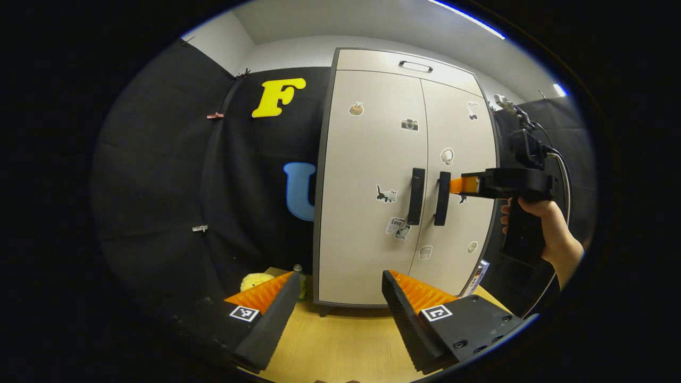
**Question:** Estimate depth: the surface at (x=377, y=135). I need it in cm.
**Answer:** about 39.1 cm

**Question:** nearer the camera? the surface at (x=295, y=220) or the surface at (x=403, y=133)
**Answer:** the surface at (x=403, y=133)

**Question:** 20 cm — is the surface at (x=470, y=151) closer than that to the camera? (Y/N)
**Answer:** N

